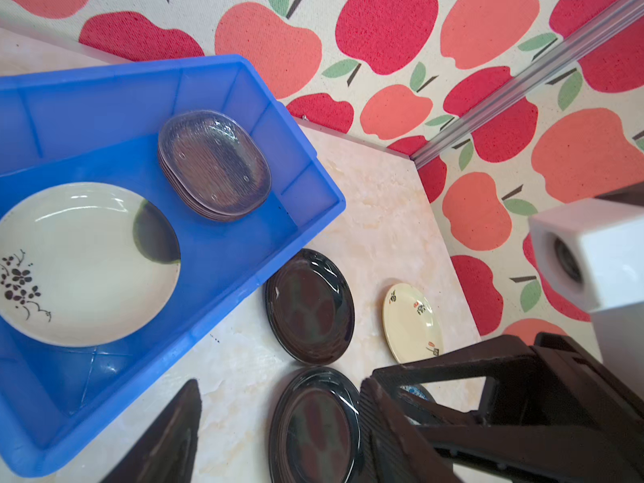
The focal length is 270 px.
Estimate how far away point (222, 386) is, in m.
0.296
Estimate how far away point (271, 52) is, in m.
0.453
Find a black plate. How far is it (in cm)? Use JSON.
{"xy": [310, 307], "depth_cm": 38.5}
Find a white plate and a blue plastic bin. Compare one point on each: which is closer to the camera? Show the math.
White plate: pixel (84, 248), depth ≈ 26.6 cm
Blue plastic bin: pixel (1, 138), depth ≈ 23.0 cm
Compare the depths: 23.0 < 26.6
Closer: blue plastic bin
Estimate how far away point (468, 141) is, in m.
0.694
